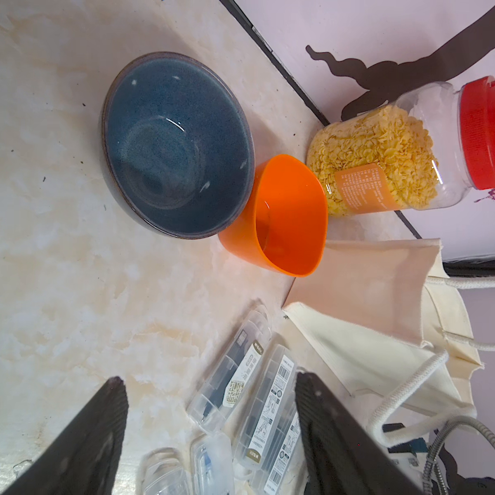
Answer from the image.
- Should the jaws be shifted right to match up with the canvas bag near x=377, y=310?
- Yes
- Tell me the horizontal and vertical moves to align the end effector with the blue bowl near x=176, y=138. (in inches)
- Approximately 1.3 inches to the left and 1.8 inches up.
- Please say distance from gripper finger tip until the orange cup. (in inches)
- About 10.9 inches from the orange cup.
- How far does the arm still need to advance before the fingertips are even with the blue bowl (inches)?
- 9.0 inches more.
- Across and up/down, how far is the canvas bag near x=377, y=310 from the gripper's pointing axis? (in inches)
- The alignment correction needed for the canvas bag near x=377, y=310 in the gripper frame is 7.0 inches to the right and 4.2 inches down.
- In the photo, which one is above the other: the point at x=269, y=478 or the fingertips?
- In the photo, the fingertips are above the point at x=269, y=478.
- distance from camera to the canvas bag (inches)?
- Around 11.5 inches.
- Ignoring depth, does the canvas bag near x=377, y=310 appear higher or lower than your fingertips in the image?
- In the image, the canvas bag near x=377, y=310 appears higher than the fingertips.
